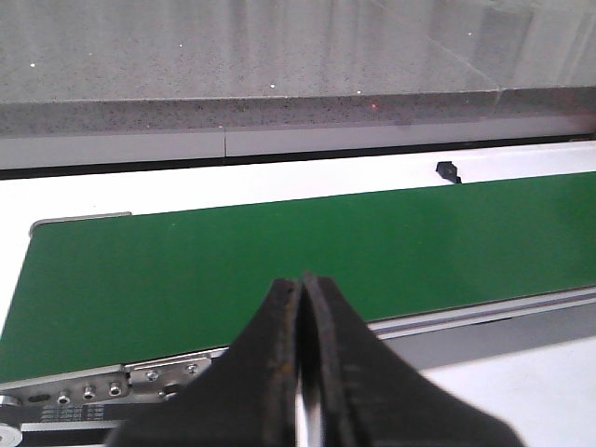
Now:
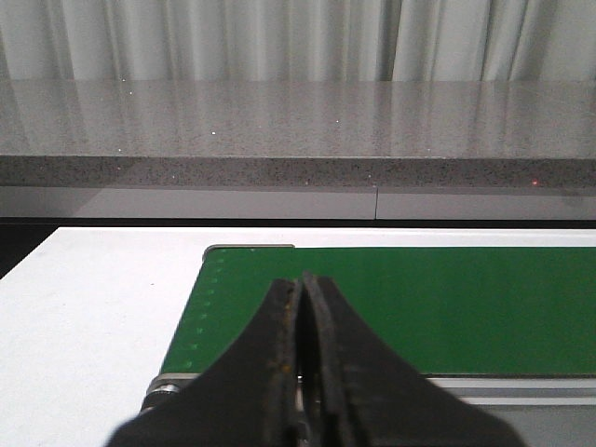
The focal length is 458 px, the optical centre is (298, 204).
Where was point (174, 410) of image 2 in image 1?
on the gripper
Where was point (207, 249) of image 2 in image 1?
[33, 224]
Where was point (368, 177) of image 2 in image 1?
[213, 118]
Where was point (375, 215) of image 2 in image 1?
[225, 153]
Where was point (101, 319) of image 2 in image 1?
out of view
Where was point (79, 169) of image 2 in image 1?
out of view
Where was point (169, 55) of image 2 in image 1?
out of view
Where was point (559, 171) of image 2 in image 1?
[387, 106]
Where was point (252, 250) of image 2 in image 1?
[86, 222]
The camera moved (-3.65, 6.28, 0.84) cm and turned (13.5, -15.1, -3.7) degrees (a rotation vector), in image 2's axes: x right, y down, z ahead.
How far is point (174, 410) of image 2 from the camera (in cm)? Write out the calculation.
Match in image 1: it moves with the camera, so can't triangulate
Estimated depth ~ 5.8 cm
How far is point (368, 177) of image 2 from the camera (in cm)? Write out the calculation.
Match in image 1: (213, 118)
Lens distortion: small
With the camera's turn undone = (213, 118) rotated by (-13.5, 15.1, 3.7) degrees = (338, 227)
Shift in y = 227 - 177 = 50 px
Pixels from centre = 227 - 204 = 23 px
Depth = (focal length * move down - pixels from centre * move ahead) / shift = (458 * 6.28 - 23 * 0.84) / 50 = (2876.24 - 19.32) / 50 = 2856.92 / 50 = 57.1 cm
